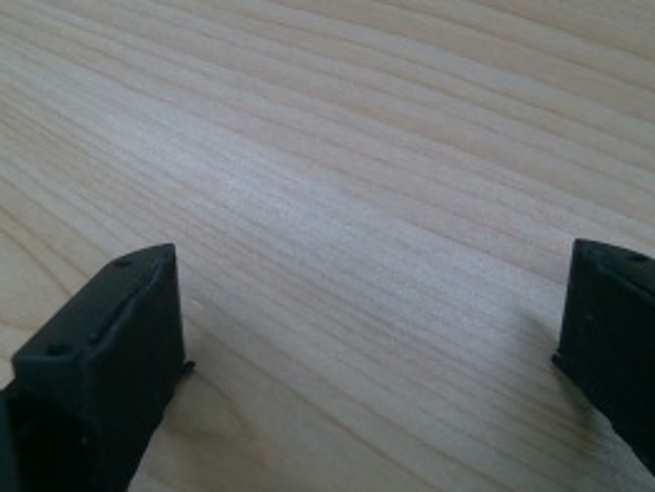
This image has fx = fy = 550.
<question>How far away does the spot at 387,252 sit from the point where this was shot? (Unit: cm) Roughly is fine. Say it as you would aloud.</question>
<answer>Eleven centimetres.</answer>
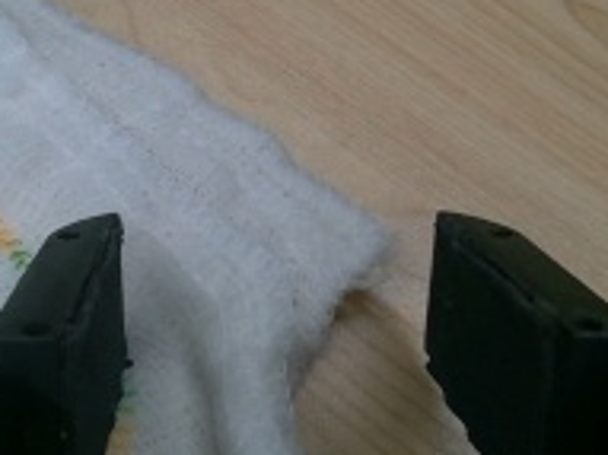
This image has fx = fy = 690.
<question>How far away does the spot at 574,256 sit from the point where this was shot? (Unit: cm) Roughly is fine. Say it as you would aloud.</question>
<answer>Thirteen centimetres.</answer>
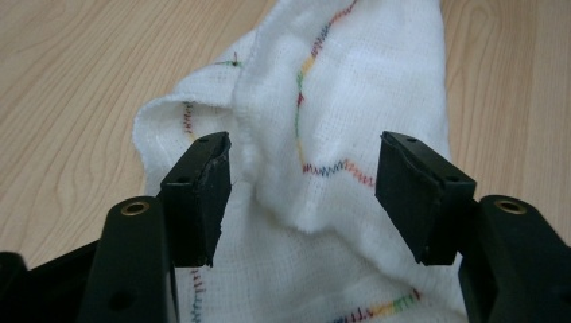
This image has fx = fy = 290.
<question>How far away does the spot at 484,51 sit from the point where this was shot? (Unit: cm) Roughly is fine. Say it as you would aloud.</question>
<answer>Seventeen centimetres.</answer>
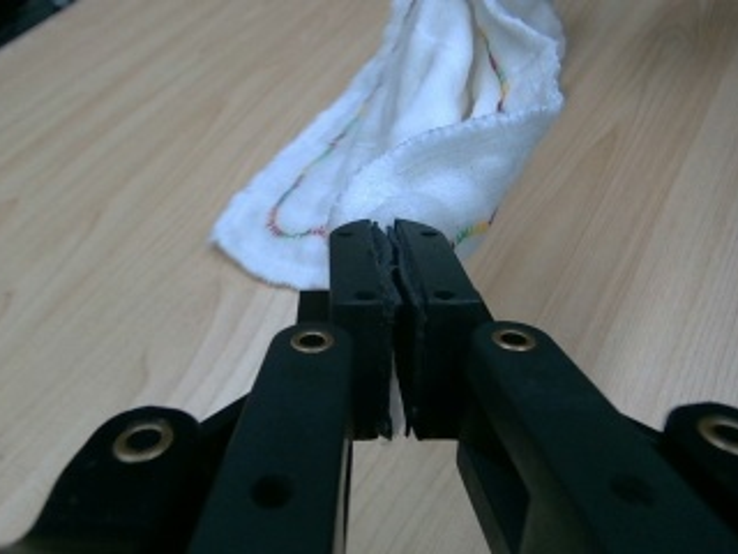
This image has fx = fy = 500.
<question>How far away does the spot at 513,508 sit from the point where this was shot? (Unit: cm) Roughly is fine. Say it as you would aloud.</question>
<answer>Seven centimetres.</answer>
